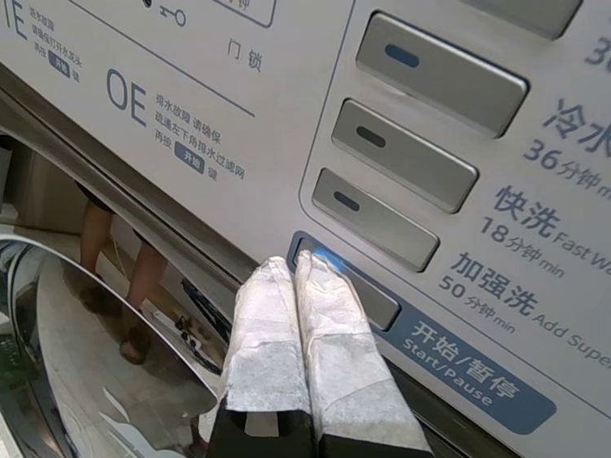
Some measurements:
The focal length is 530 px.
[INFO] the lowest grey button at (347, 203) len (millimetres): 29
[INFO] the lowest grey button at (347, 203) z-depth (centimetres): 12
